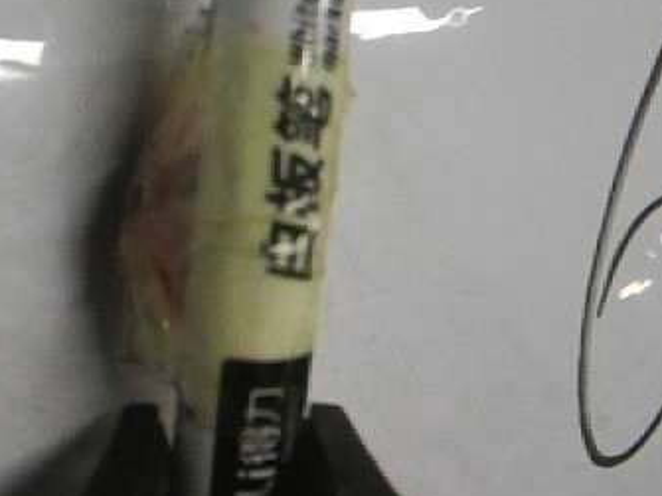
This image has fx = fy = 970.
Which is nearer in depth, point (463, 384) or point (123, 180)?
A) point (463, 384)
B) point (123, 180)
B
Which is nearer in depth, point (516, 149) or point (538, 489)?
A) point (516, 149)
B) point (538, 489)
A
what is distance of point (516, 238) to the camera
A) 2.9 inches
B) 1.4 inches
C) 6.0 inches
C
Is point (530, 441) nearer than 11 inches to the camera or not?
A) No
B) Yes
B
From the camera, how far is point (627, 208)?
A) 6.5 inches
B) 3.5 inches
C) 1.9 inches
A
